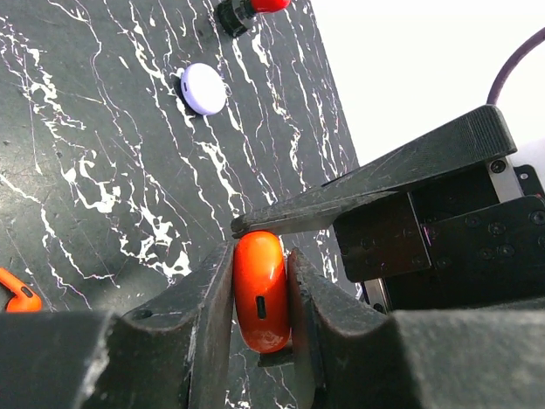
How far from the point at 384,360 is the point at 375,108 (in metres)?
0.700

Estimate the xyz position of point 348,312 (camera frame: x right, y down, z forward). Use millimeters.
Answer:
(17, 24, 75)

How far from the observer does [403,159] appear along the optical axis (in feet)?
0.495

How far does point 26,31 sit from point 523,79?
66.5 cm

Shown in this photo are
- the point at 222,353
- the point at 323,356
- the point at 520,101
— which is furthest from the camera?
the point at 520,101

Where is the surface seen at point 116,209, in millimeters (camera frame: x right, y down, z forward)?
(-115, 4, 249)

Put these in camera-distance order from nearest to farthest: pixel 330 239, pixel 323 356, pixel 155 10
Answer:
pixel 323 356 → pixel 155 10 → pixel 330 239

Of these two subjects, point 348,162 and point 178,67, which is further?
point 348,162

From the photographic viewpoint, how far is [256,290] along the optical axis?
12.0cm

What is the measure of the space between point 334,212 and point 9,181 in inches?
7.42

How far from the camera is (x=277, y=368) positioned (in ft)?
1.236

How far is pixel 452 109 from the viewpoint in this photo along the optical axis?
0.622 metres

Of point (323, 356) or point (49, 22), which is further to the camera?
point (49, 22)

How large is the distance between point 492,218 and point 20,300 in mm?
241

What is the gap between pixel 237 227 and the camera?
14.7cm

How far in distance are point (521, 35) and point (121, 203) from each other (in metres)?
0.631

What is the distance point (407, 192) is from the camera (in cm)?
17.5

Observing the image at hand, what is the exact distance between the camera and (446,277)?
164 mm

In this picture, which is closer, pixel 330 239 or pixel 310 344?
pixel 310 344

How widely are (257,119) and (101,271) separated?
0.260 meters

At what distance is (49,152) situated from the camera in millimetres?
217

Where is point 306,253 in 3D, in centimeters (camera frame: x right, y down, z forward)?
(4.6, 6.7, 46.7)

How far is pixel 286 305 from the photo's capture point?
0.409 feet
